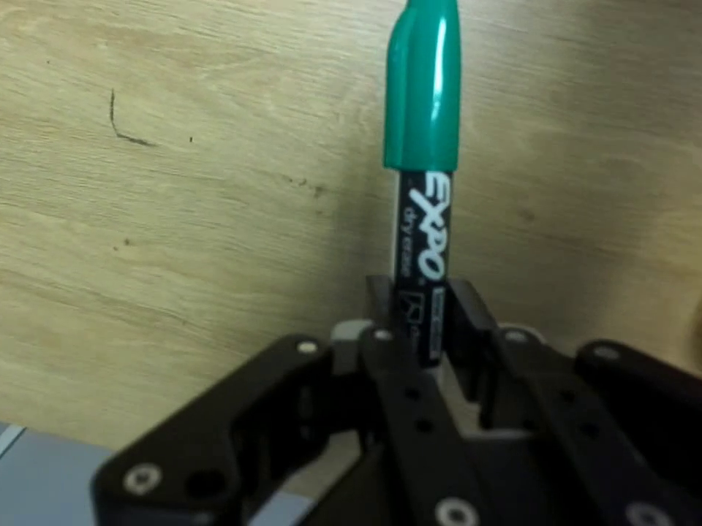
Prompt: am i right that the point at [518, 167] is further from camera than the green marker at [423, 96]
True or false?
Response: true

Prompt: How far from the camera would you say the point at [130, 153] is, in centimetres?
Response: 32.6 cm, roughly.

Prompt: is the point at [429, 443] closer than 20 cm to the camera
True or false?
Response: true

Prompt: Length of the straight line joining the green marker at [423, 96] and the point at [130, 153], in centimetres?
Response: About 23.7 cm.

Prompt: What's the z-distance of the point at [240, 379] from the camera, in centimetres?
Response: 10.7 cm.

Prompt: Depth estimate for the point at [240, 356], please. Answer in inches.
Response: 15.0 in, roughly.

